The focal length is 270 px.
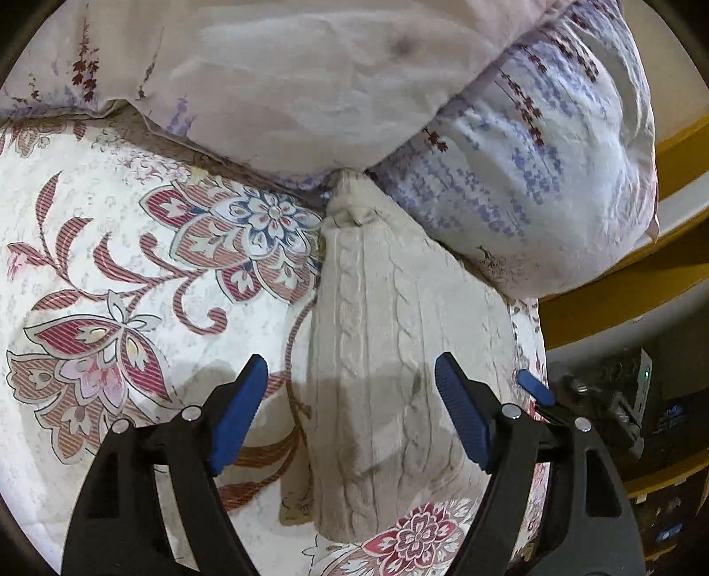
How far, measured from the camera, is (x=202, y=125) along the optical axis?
0.144 meters

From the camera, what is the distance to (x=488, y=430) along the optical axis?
0.068m

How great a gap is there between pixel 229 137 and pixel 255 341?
142mm

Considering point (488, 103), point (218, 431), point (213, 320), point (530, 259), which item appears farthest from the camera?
point (530, 259)

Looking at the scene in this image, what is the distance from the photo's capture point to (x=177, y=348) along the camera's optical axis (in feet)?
0.403

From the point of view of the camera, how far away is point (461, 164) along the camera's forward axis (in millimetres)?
224

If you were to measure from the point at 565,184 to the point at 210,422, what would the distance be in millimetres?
304

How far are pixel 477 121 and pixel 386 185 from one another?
0.376 feet

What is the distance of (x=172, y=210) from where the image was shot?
0.143 metres

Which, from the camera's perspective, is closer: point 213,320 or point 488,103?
point 213,320

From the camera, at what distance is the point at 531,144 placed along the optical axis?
17.4cm

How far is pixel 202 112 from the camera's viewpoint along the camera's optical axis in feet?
0.441

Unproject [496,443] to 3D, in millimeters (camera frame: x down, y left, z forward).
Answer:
(45, -43, 65)

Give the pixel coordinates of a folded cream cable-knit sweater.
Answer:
(390, 354)

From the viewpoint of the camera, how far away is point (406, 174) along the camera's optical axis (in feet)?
0.810

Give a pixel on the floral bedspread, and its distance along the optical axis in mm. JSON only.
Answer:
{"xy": [132, 275], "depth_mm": 117}

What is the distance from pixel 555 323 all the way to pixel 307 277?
1841 mm

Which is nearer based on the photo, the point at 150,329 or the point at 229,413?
the point at 229,413

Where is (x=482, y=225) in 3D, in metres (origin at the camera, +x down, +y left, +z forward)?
(-0.077, -0.146, 0.280)
